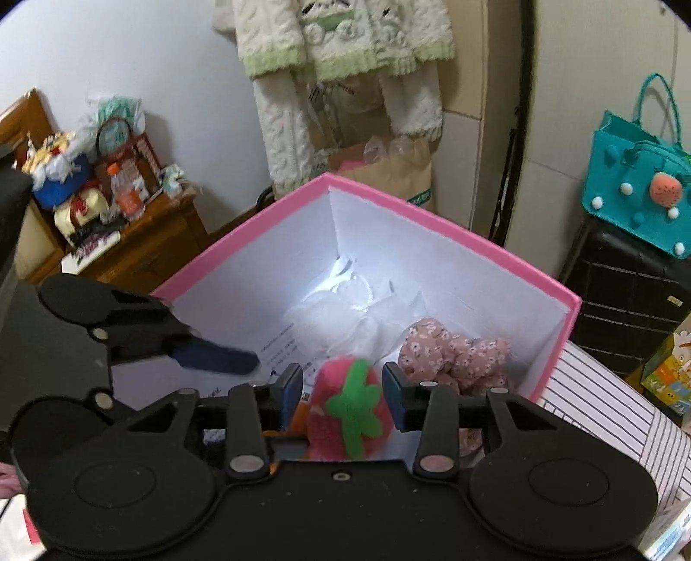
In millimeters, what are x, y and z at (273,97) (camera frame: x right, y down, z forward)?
(-150, -453, 611)

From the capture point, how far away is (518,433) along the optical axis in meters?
0.06

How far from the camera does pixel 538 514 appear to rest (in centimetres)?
3.6

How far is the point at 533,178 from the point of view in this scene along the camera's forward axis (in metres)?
0.73

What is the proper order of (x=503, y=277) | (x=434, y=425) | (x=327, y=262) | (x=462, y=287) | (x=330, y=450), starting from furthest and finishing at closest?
1. (x=327, y=262)
2. (x=462, y=287)
3. (x=503, y=277)
4. (x=330, y=450)
5. (x=434, y=425)

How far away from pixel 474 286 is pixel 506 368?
0.07 metres

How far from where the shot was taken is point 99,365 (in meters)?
0.10

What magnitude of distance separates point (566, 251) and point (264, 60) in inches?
37.11

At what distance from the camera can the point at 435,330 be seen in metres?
0.20

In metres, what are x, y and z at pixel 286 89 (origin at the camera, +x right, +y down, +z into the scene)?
(-0.121, -0.470, 0.606)

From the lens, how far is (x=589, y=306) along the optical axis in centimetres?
60.8

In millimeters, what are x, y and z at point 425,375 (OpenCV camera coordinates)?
(53, 48, 193)

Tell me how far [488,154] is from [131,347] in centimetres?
112.4

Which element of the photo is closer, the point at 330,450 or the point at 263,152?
the point at 330,450

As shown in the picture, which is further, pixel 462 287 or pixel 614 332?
pixel 614 332

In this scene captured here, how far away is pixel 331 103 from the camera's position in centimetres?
109.3

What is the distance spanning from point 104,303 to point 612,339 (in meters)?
0.95

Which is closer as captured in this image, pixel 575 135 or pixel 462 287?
pixel 462 287

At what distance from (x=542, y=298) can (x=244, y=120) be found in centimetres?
132.4

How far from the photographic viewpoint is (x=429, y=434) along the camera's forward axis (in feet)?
0.23

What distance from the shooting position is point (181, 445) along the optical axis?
61 mm

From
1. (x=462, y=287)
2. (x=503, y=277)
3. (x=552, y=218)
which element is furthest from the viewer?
(x=552, y=218)

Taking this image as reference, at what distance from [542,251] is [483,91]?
525 millimetres
